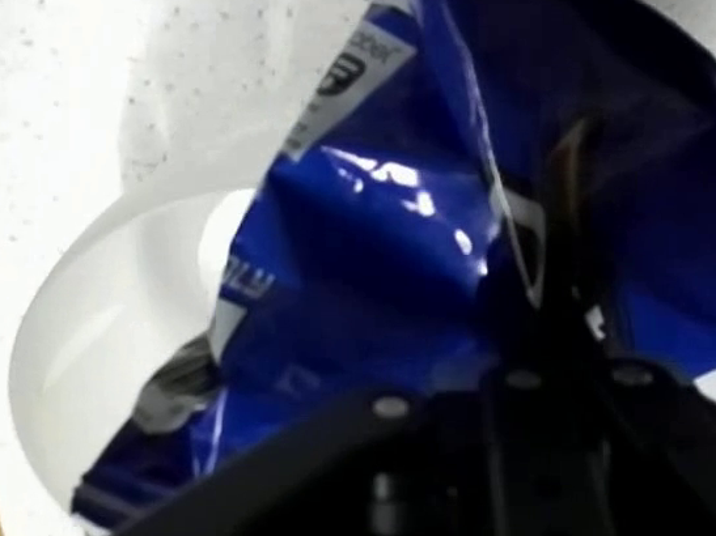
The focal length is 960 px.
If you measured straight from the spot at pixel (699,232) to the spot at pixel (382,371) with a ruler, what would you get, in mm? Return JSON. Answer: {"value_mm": 55}
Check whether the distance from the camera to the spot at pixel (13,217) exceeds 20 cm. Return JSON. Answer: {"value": true}
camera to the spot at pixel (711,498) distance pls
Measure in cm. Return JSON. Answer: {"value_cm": 9.7}
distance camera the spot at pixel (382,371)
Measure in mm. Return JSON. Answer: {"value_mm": 159}
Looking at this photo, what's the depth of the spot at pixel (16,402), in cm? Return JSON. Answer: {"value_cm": 30.2}
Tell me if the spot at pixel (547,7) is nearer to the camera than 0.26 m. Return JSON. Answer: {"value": true}
